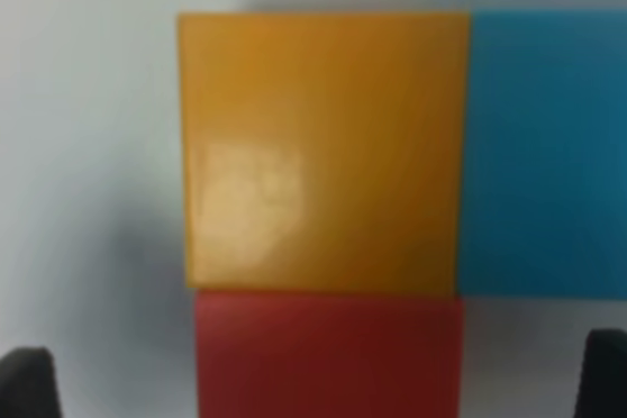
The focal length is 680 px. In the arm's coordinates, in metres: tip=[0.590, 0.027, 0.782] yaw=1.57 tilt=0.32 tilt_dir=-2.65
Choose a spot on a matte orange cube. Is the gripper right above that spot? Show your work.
Matte orange cube: pixel (320, 153)
Where the gripper would land: (318, 312)
Offset right in the image: about 0.004 m
Offset up in the image: about 0.039 m
Image right, in the arm's axes = (cos(yaw), sin(yaw)) = (cos(1.57), sin(1.57)) = (0.001, 1.000)
Image up, in the arm's axes = (-sin(yaw), cos(yaw)) = (-1.000, 0.001)
Move = offset right * image right + offset up * image up = 0.004 * (0.001, 1.000) + 0.039 * (-1.000, 0.001) = (-0.039, 0.004) m
Target = tip + move = (0.590, 0.027) + (-0.039, 0.004) = (0.551, 0.031) m
Length of the move = sqrt((-0.039)^2 + 0.004^2) = 0.039 m
Lined up (within 0.02 m)? 0.039 >= 0.02, so no
